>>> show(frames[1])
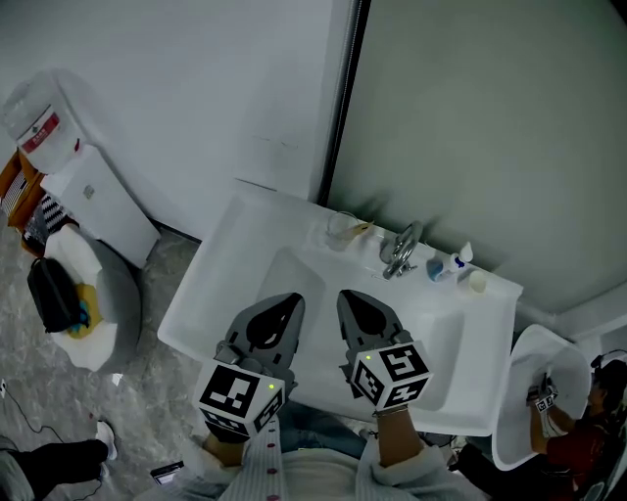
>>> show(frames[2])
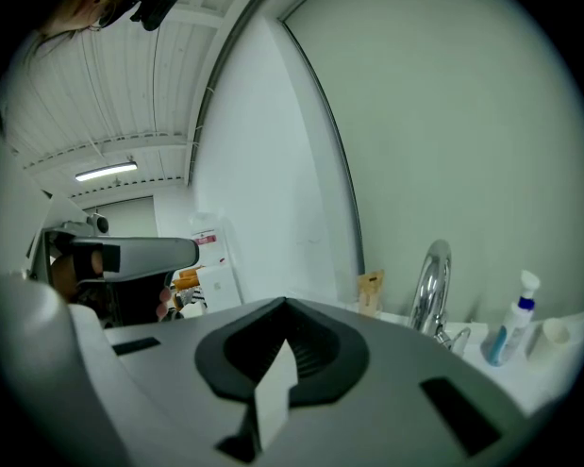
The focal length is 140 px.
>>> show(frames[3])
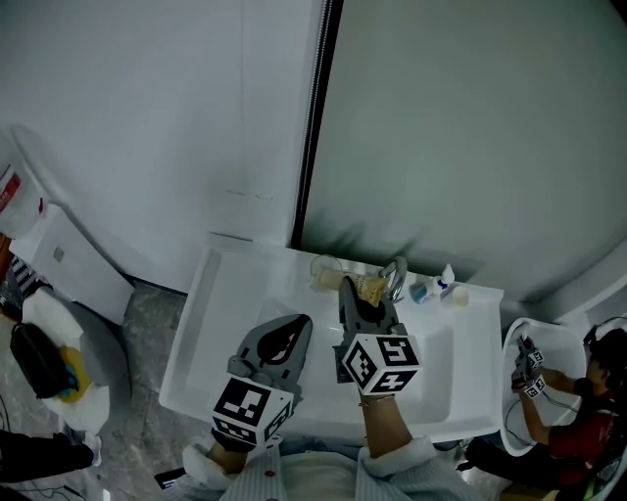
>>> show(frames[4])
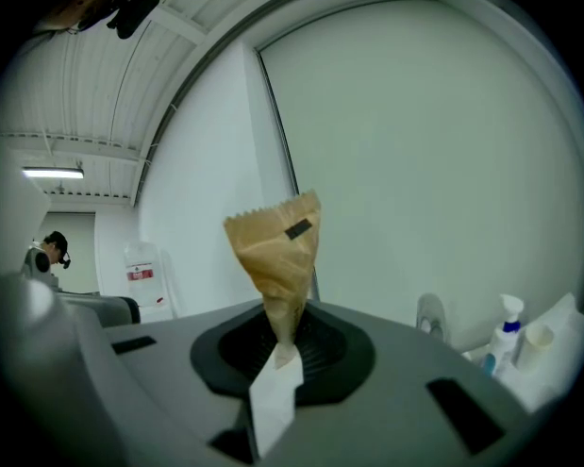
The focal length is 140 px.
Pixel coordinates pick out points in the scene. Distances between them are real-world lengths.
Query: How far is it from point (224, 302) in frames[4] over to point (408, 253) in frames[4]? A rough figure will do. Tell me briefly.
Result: Around 59 cm.
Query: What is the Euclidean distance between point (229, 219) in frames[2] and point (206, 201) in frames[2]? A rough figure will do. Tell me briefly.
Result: Just about 109 cm.
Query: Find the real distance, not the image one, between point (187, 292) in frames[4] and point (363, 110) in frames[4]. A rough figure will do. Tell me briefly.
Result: About 112 cm, straight-line.
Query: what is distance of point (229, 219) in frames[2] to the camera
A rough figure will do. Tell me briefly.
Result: Looks like 107 cm.
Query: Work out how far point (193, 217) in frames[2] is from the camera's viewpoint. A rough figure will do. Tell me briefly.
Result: Close to 108 cm.
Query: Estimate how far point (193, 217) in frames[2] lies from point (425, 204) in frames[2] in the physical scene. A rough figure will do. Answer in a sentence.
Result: It comes to 143 cm.
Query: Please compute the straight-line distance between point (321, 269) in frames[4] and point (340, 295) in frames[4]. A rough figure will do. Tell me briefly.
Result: Best guess: 10 cm.
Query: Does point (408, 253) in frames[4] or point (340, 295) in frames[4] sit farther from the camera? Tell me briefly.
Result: Farther: point (340, 295) in frames[4]
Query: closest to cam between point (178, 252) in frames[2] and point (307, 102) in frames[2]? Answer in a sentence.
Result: It's point (178, 252) in frames[2].
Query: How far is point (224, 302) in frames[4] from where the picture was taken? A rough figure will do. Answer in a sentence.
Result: It's about 45 cm away.
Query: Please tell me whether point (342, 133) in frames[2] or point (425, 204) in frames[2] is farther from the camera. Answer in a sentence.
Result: That's point (342, 133) in frames[2].
